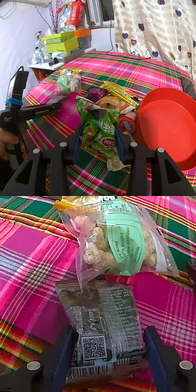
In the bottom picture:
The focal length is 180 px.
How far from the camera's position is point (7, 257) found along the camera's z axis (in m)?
0.162

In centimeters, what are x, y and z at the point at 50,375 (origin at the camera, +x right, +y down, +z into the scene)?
(-2.2, 3.7, 7.4)

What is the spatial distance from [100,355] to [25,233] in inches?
6.15

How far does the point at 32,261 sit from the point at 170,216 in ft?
0.751

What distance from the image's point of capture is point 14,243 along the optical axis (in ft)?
0.568

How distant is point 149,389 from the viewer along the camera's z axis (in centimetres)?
11.9

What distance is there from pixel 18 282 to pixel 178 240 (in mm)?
208

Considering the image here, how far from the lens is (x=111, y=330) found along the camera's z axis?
11.1cm

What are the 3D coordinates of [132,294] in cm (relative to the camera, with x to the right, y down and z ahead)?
(2.6, 0.0, 13.9)

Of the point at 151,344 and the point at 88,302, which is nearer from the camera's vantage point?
the point at 151,344

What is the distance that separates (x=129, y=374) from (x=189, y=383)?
0.056m

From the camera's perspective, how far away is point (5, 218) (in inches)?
7.61

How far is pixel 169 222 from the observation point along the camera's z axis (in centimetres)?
25.0

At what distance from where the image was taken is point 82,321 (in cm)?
11.4

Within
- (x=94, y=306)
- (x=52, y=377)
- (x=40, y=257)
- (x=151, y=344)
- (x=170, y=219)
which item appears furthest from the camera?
(x=170, y=219)

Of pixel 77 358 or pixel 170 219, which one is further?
pixel 170 219

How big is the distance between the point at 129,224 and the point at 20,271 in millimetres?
105

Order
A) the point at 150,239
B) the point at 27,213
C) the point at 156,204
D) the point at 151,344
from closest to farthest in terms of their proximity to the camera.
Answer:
the point at 151,344, the point at 150,239, the point at 27,213, the point at 156,204

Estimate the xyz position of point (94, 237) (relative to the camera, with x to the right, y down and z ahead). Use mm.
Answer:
(-3, -43, 134)

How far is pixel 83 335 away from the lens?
4.18 inches

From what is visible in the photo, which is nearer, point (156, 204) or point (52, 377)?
point (52, 377)

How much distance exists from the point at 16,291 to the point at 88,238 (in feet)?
0.247

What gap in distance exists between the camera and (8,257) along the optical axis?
0.532 feet
